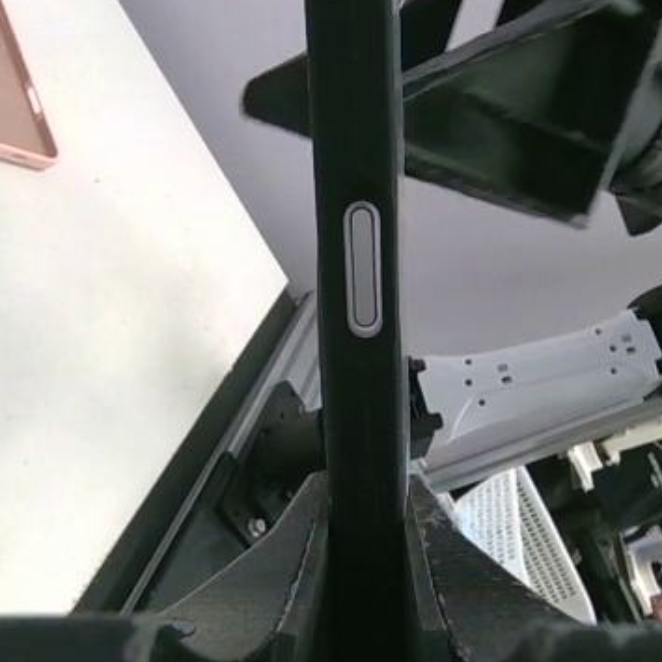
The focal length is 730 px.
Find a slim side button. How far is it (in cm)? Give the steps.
Pixel: (362, 219)
Edge pixels: (361, 202), (366, 336)
Apparent span = √((366 − 361)² + (336 − 202)²) = 134 px
True span ≈ 1.9 cm
Distance = focal length × true span / apparent span = 730 × 1.9 / 134 = 10.4 cm
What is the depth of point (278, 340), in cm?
74.3
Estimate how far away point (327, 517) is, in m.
0.114
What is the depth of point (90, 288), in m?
0.502
